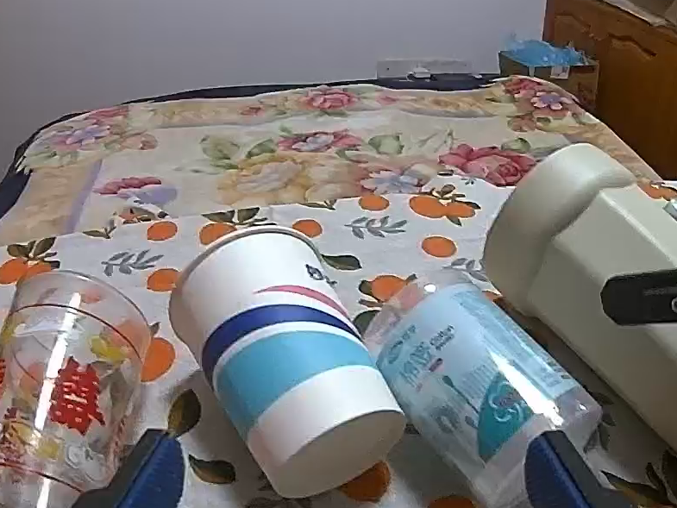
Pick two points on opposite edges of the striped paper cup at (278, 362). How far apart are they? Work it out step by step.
Physical size ≈ 5.4 cm
Edge pixels: (216, 396), (352, 323)
Size in the image = √((352 − 216)² + (396 − 323)²) = 154 px
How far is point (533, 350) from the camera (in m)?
0.177
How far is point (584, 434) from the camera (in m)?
0.167
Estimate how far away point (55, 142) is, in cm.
101.9
